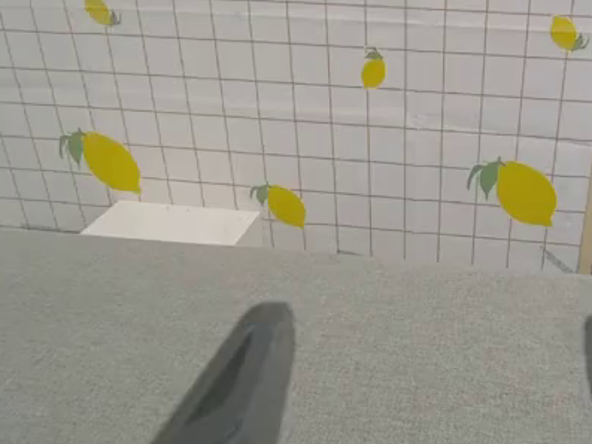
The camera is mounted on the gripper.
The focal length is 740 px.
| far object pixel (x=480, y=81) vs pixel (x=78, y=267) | Pixel (x=480, y=81) |
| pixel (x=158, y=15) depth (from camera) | 906 mm |
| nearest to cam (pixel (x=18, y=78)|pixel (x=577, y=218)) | Pixel (x=577, y=218) |
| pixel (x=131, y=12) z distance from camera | 914 mm |
